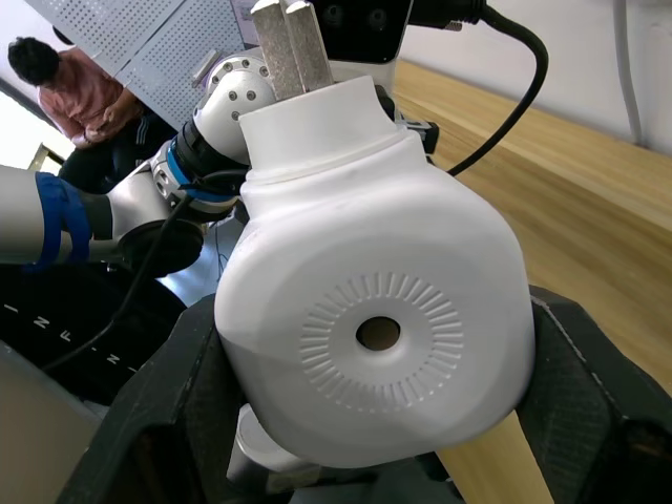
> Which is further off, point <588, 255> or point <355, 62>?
Farther: point <588, 255>
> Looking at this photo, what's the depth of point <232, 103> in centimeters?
The depth is 26.2 centimeters.
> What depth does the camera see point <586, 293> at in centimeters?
It's about 29.8 centimeters away.
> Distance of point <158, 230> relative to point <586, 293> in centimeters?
That's roughly 32.7 centimeters.
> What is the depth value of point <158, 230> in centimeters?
That's 31.9 centimeters.
